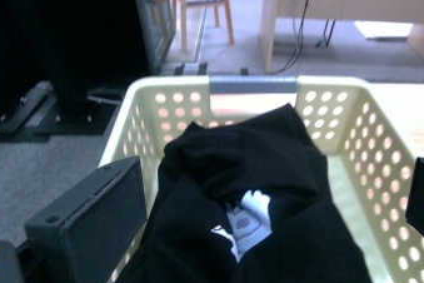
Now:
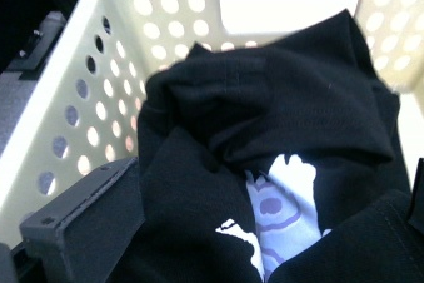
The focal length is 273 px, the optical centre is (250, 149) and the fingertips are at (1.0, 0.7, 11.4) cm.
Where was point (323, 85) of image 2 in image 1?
[274, 149]
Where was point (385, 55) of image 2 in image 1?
[318, 131]
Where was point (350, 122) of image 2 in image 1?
[290, 171]
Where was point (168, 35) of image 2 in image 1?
[173, 116]
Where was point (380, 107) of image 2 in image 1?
[310, 163]
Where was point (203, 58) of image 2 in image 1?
[202, 132]
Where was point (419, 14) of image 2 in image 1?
[334, 106]
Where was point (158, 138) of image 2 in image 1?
[171, 181]
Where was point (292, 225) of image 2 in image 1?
[256, 232]
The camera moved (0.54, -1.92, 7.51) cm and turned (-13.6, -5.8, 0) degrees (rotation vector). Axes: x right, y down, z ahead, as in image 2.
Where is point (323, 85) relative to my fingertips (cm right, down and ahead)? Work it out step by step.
Match in image 1: (274, 149)
Lens distortion: small
Without the rotation = (274, 149) rotated by (13.6, 5.8, 0) degrees = (303, 82)
Parallax in x = 303 - 323 = -20 px
Pixels from centre = 303 - 250 = 53 px
Depth = (focal length * move right - pixels from centre * move ahead) / parallax = (273 * 0.54 - 53 * 7.51) / (-20) = (147.42 - 398.03) / (-20) = -250.61 / (-20) = 12.5 cm
Right of the camera = (x - centre x) * depth / focal length = (323 - 250) * 12.5 / 273 = 3.3 cm
Down from the camera = (y - centre y) * depth / focal length = (85 - 149) * 12.5 / 273 = -2.9 cm
Offset = (right, down, depth) - fingertips = (3.3, -2.9, 12.5) - (1.0, 0.7, 11.4) = (2.3, -3.6, 1.1) cm
Between the fingers? no
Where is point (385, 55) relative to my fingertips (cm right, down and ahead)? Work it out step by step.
Match in image 1: (318, 131)
Lens distortion: small
Without the rotation = (318, 131) rotated by (13.6, 5.8, 0) degrees = (352, 62)
Parallax in x = 352 - 385 = -33 px
Pixels from centre = 352 - 250 = 102 px
Depth = (focal length * move right - pixels from centre * move ahead) / parallax = (273 * 0.54 - 102 * 7.51) / (-33) = (147.42 - 766.02) / (-33) = -618.6 / (-33) = 18.7 cm
Right of the camera = (x - centre x) * depth / focal length = (385 - 250) * 18.7 / 273 = 9.2 cm
Down from the camera = (y - centre y) * depth / focal length = (55 - 149) * 18.7 / 273 = -6.4 cm
Offset = (right, down, depth) - fingertips = (9.2, -6.4, 18.7) - (1.0, 0.7, 11.4) = (8.2, -7.1, 7.3) cm
Between the fingers? no
